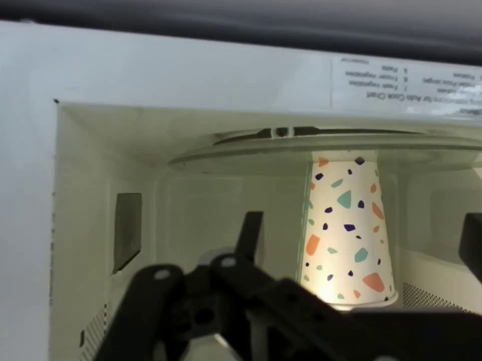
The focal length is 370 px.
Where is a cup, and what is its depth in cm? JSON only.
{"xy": [347, 231], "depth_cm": 27.7}
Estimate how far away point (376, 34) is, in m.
0.19
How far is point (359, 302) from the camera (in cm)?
27.0
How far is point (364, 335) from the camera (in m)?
0.08
